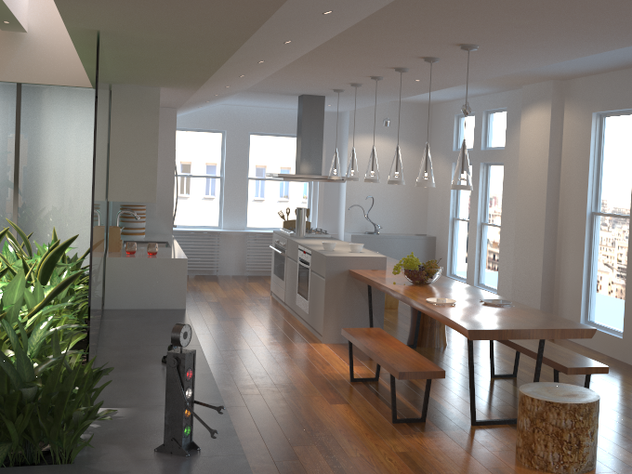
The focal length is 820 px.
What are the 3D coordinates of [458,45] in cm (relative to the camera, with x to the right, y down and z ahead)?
(97, -131, 554)

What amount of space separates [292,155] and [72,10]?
9064mm

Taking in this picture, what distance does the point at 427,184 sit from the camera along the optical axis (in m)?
6.24

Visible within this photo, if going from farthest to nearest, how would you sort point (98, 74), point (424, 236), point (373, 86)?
point (424, 236), point (373, 86), point (98, 74)

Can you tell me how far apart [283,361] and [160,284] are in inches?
49.3

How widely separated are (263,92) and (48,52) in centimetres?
300

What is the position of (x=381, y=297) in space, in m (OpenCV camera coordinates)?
(0.63, 0.58, 7.91)

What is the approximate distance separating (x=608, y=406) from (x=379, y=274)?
238 cm

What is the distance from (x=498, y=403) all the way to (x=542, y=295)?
121 inches

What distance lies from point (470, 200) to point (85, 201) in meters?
5.29

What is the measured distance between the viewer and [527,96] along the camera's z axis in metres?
9.12

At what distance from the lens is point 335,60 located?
6689mm

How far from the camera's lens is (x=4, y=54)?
24.0 feet

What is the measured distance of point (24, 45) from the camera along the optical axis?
24.1 ft

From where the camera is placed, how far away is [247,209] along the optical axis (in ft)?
41.2

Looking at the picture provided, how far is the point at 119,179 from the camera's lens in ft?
23.2

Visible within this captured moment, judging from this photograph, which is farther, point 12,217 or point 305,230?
point 305,230

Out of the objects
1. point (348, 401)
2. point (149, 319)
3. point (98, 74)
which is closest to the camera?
point (98, 74)

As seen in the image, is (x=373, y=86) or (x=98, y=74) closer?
(x=98, y=74)

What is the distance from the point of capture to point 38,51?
24.2ft

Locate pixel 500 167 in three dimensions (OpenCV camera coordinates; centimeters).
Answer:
(234, -88, 1032)

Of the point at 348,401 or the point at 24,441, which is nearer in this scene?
the point at 24,441

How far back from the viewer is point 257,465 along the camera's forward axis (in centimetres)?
459
